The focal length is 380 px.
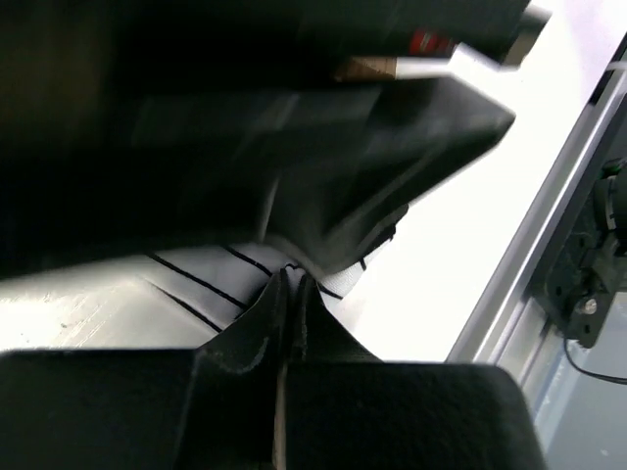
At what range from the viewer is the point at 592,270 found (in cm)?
25.0

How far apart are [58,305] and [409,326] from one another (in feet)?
0.501

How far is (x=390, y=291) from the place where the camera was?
191mm

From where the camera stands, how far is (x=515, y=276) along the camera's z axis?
233 mm

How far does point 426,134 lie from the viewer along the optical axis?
63mm

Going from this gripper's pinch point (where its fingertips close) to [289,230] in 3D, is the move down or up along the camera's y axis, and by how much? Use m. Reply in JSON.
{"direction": "up", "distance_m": 0.019}

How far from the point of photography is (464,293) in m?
0.214

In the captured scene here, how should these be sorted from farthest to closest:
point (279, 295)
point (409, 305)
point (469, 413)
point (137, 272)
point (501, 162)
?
point (501, 162)
point (409, 305)
point (137, 272)
point (279, 295)
point (469, 413)

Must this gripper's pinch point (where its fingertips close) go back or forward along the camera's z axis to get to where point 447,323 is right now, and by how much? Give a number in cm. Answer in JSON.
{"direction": "forward", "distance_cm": 5.9}

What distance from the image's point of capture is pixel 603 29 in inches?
11.45

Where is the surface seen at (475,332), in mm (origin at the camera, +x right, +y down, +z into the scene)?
(93, 54, 217)

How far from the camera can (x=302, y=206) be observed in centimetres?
8.3

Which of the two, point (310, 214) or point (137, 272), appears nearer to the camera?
point (310, 214)

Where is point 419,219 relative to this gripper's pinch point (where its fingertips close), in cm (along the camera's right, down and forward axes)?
(6.2, -2.7, 5.1)

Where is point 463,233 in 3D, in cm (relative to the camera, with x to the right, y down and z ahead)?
(8.6, -0.2, 21.5)

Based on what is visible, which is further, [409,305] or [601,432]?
[601,432]

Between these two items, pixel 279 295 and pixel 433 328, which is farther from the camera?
pixel 433 328

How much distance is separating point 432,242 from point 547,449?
15.7 centimetres

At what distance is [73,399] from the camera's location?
0.032 meters

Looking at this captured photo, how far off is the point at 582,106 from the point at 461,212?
150 mm

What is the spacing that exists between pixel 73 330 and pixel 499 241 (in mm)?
220

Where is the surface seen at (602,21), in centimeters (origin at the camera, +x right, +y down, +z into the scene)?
(22.2, -16.5, 29.0)

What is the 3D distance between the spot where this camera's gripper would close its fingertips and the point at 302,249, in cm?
5.5

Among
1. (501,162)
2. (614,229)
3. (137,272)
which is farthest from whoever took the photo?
(614,229)

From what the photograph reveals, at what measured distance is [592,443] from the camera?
0.860 ft

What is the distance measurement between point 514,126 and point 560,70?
7.0 centimetres

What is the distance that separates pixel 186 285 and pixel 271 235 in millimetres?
85
